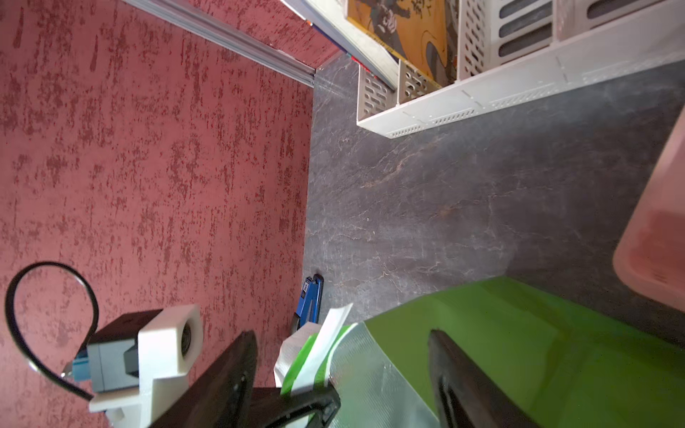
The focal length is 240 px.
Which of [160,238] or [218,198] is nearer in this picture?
[160,238]

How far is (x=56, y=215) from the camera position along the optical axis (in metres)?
0.417

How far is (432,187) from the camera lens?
1.231 feet

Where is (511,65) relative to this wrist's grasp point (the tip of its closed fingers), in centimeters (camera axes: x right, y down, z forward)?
(15.8, -17.7, 13.1)

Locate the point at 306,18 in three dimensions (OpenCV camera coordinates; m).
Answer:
(-0.037, -0.208, 0.280)

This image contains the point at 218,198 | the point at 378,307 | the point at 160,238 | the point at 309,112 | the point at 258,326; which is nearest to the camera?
the point at 378,307

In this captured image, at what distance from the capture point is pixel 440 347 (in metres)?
0.084

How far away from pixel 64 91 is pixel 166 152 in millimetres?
166

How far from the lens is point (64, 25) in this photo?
419mm

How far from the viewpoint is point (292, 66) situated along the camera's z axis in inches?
26.26

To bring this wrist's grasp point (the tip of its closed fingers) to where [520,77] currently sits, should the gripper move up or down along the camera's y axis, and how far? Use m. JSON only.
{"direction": "up", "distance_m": 0.175}

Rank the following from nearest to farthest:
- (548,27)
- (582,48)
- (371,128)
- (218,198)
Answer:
(582,48) → (548,27) → (371,128) → (218,198)

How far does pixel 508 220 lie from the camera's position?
294 millimetres

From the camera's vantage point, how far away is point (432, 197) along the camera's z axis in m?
0.374

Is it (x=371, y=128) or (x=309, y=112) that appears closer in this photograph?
(x=371, y=128)

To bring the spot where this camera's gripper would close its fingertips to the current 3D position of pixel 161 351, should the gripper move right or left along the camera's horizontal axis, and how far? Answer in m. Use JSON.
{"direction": "left", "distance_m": 0.100}

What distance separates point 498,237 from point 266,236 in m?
0.532

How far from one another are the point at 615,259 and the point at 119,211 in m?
0.696

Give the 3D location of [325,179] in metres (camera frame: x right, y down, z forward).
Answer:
(-0.031, -0.070, 0.601)

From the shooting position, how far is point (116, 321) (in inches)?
5.53

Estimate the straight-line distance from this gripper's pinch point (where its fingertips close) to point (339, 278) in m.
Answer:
0.450

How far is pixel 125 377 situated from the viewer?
0.128 meters

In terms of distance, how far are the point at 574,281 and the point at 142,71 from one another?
2.492 ft

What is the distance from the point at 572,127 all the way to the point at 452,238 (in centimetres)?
17.4

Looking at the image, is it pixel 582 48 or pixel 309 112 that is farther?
pixel 309 112

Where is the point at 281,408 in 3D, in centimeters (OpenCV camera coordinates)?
(-3.6, 11.9, 15.4)

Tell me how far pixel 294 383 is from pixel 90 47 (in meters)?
0.639
